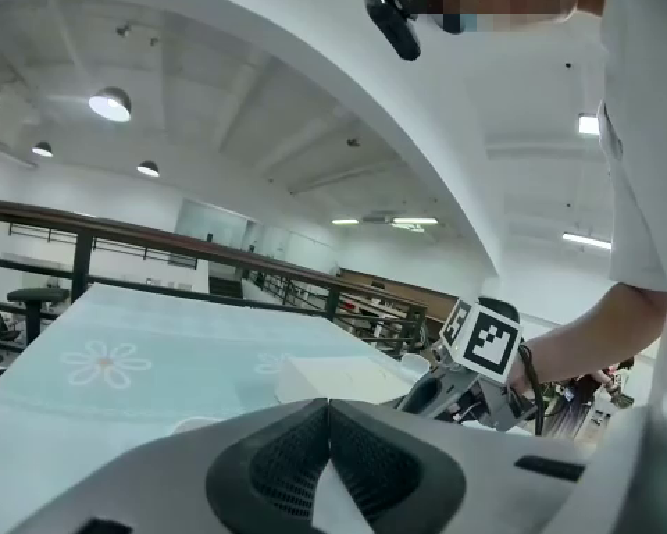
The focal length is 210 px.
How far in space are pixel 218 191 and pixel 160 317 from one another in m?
6.047

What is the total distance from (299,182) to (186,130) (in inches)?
129.04

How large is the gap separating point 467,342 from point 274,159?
596.9 cm

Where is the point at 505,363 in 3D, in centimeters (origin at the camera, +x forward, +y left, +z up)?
(16.3, -17.4, -9.1)

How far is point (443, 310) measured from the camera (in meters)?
4.893

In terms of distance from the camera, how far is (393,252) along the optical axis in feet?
19.518

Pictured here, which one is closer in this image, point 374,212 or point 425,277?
point 425,277

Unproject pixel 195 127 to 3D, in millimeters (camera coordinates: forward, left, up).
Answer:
(4060, 3199, 3419)

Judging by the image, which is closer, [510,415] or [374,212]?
[510,415]

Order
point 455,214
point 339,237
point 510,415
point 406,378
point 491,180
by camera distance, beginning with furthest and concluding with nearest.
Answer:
1. point 339,237
2. point 491,180
3. point 455,214
4. point 406,378
5. point 510,415

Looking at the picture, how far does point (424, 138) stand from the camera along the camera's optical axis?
62.90 inches

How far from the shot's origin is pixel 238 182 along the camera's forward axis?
220.91 inches

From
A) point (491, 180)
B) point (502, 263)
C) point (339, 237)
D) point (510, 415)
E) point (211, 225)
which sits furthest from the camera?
point (339, 237)

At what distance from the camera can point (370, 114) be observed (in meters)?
1.344

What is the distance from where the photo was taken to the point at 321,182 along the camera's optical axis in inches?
213.23

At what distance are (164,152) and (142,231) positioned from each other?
587.1cm

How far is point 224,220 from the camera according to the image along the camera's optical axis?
229.23 inches

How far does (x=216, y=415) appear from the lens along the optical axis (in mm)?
238

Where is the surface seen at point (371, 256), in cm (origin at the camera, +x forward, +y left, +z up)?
(626.1, -113.9, 32.2)

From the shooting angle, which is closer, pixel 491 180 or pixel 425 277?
pixel 491 180

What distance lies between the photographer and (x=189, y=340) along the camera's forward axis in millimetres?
421

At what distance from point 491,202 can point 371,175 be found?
250.7 centimetres

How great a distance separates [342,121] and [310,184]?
2527 millimetres
